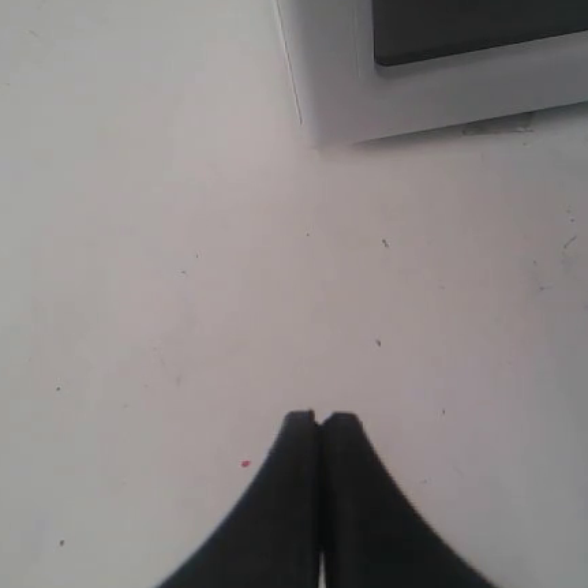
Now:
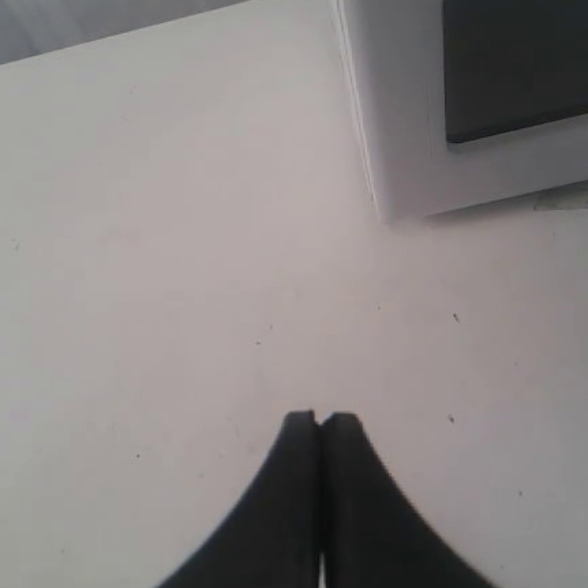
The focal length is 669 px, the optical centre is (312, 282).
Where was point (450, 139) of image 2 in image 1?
[379, 61]
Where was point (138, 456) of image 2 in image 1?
[62, 390]
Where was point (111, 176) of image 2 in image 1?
[23, 99]
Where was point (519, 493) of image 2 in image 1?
[442, 412]
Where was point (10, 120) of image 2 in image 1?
out of view
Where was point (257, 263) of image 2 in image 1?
[183, 192]
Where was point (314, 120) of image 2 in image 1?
[241, 41]
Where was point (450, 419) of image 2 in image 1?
[378, 345]
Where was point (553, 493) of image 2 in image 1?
[474, 411]
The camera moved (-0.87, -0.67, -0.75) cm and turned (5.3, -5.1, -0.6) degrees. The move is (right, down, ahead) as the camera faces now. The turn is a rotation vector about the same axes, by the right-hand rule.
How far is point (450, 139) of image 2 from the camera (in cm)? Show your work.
Match in image 1: (379, 61)
Lens distortion: small
Without the rotation = (379, 61) rotated by (-5.3, 5.1, 0.6) degrees = (439, 126)
Disparity in y = 126 − 139 = -13 px
Pixels from centre = 126 − 282 = -156 px
Depth = (focal length × move down − pixels from centre × move ahead) ÷ disparity = (669 × (-0.67) − (-156) × (-0.75)) ÷ (-13) = (-448.23 − 117) ÷ (-13) = -565.23 ÷ (-13) = 43.5 cm
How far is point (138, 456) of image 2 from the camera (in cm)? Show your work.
Match in image 1: (62, 390)
Lens distortion: small
Without the rotation = (62, 390) rotated by (-5.3, 5.1, 0.6) degrees = (122, 448)
Disparity in x = 122 − 138 = -16 px
Pixels from centre = 122 − 312 = -190 px
Depth = (focal length × move right − pixels from centre × move ahead) ÷ disparity = (669 × (-0.87) − (-190) × (-0.75)) ÷ (-16) = (-582.03 − 142.5) ÷ (-16) = -724.53 ÷ (-16) = 45.3 cm
